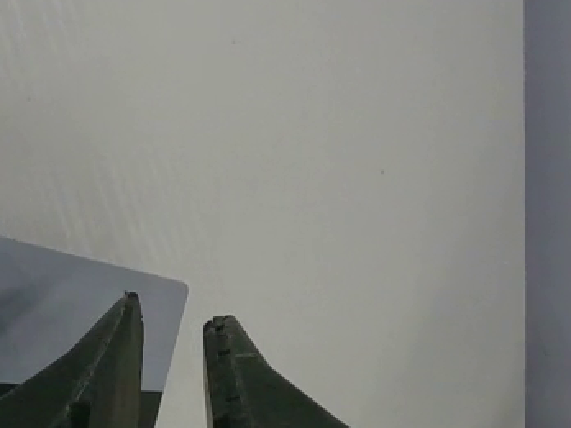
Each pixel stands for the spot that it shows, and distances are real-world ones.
d(the spot at pixel x=338, y=23, the spot at pixel x=547, y=336) - 0.402 meters
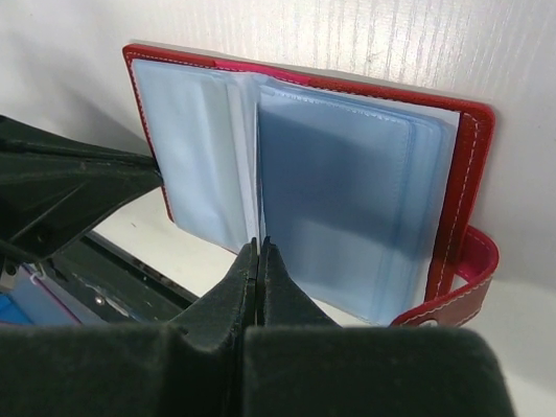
d(the spot at pixel x=327, y=155, the spot at pixel x=28, y=111) - 0.256 meters
